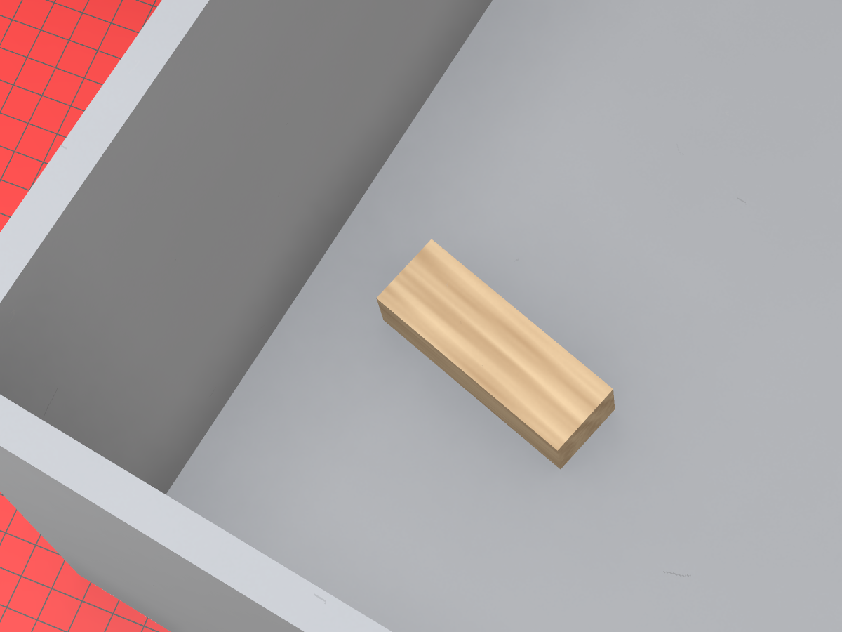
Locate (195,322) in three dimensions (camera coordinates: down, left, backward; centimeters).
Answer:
(0.2, 5.5, -63.8)

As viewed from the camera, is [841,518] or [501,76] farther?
[501,76]

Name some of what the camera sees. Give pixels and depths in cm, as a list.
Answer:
- block (496, 354): 67.1 cm

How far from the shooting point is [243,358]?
0.686 m

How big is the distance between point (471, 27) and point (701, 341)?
0.355 ft

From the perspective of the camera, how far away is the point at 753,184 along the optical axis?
2.291 feet

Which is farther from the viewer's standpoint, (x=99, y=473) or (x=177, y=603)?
(x=177, y=603)

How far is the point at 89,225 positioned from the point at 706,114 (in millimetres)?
217

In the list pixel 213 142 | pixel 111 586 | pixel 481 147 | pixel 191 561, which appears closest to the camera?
pixel 191 561

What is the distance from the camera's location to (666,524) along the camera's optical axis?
671 millimetres

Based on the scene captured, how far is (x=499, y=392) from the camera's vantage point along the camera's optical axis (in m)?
0.667

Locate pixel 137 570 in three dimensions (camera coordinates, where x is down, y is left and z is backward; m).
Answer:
(0.056, 0.063, -0.583)

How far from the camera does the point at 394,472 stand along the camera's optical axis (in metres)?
0.682

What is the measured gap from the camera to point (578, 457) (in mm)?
679

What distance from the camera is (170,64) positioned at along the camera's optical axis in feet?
1.781

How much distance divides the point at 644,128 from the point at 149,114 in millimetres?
197

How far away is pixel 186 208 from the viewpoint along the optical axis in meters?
0.594
